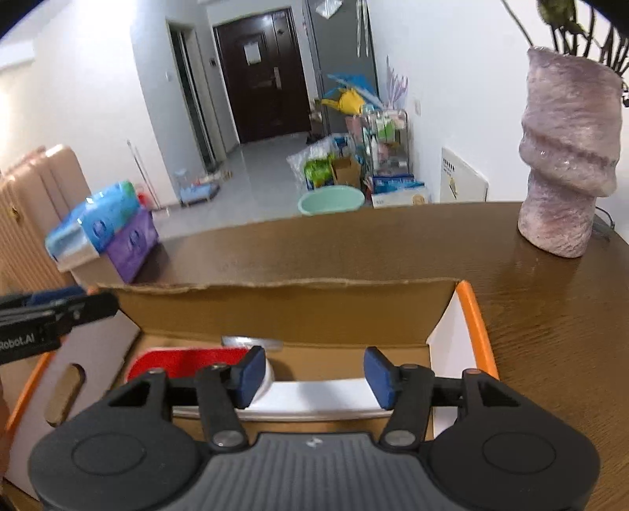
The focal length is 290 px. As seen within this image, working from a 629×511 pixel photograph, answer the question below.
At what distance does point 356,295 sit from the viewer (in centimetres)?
18.6

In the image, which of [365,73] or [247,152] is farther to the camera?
[247,152]

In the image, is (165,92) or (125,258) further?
(165,92)

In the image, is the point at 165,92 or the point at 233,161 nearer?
the point at 165,92

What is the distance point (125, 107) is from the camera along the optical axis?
1.795 metres

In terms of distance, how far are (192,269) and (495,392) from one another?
358mm

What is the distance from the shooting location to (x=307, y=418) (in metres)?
0.174

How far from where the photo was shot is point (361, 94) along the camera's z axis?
1923mm

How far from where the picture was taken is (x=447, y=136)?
1.036 metres

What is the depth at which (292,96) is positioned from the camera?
3.696 m

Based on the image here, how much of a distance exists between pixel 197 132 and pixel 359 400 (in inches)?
144.53

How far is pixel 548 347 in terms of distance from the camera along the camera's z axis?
18.8 cm

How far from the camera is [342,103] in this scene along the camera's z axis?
205.9 cm

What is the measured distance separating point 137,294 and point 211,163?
3662mm

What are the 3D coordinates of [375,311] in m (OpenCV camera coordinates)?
(0.039, 0.018, 0.192)

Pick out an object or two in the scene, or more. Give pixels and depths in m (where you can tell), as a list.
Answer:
- open cardboard box [283, 310]: 0.206 m
- storage bin [105, 232]: 0.301 m
- brown wooden table [550, 334]: 0.196 m
- mauve vase [566, 157]

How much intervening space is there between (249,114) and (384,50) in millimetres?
2828

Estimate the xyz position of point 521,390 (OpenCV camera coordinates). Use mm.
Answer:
(154, 80, 169)
